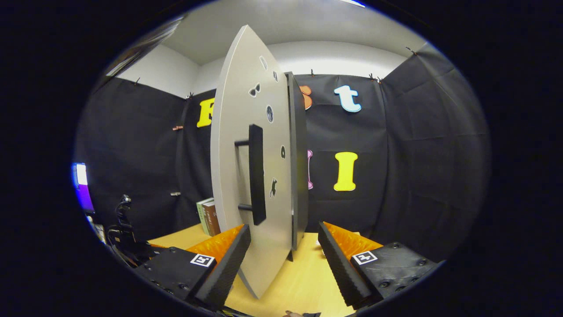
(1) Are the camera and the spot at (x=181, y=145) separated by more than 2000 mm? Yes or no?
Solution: No
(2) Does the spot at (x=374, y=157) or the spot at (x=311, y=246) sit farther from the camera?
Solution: The spot at (x=374, y=157)
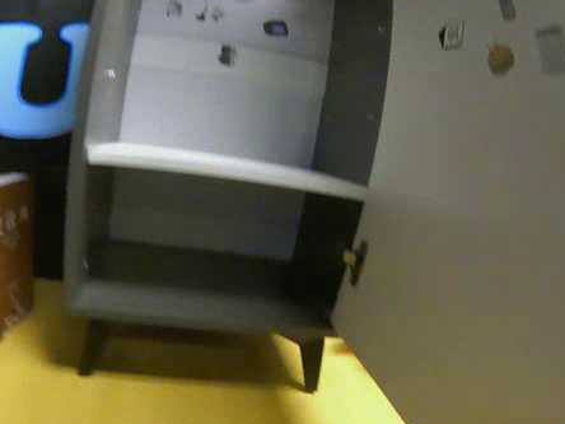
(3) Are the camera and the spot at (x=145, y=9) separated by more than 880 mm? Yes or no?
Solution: No
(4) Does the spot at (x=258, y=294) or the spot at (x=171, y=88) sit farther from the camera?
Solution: The spot at (x=171, y=88)
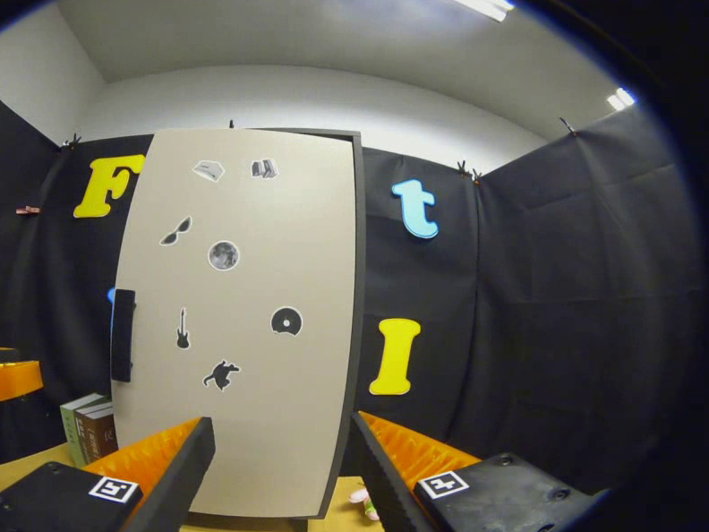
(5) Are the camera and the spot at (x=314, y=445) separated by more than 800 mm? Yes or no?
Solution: No
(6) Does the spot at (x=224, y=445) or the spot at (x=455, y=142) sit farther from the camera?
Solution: The spot at (x=455, y=142)
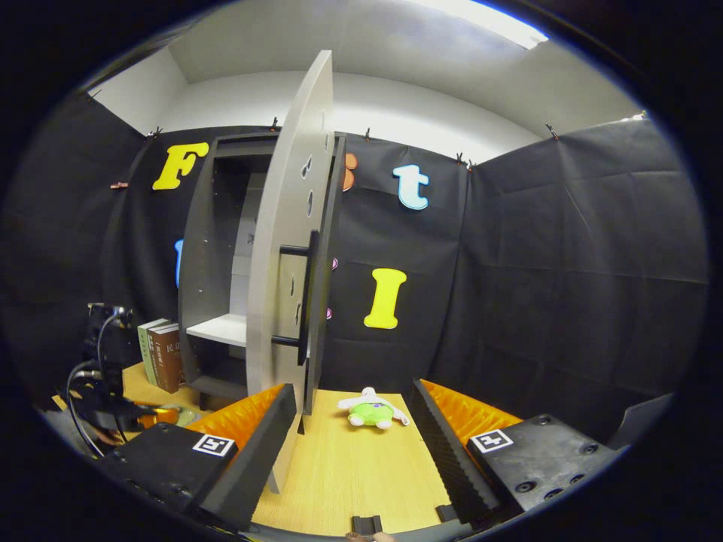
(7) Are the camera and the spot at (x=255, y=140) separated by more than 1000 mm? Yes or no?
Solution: No
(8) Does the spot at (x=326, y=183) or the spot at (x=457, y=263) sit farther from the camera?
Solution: The spot at (x=457, y=263)
